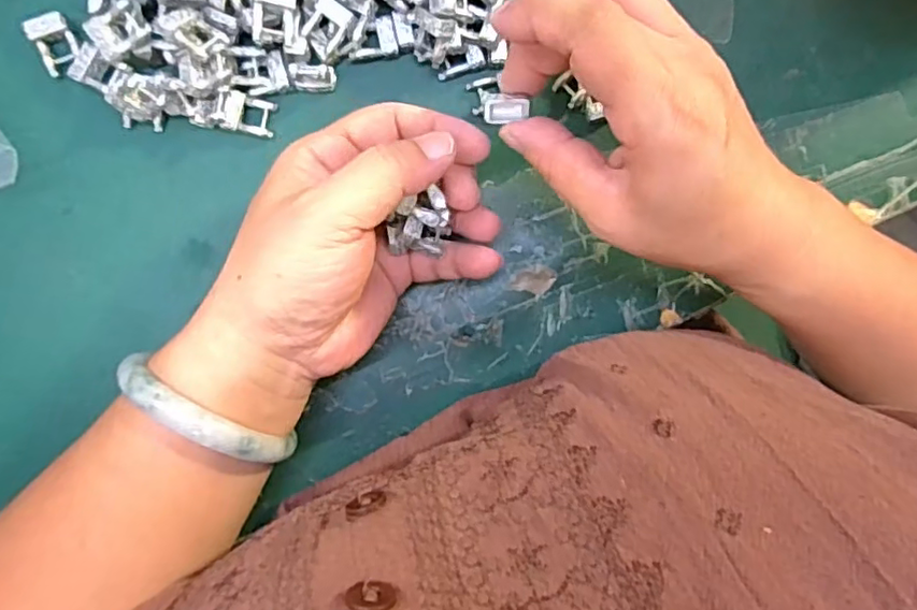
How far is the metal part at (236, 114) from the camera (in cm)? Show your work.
Endpoints: (212, 117), (271, 131)
True size ≈ 2.6 cm
Size in pixels = √((271 − 212)² + (131 − 117)²) = 61 px
Focal length ≈ 650 px
Depth = focal length × true size / size in pixels = 650 × 2.6 / 61 = 27.7 cm
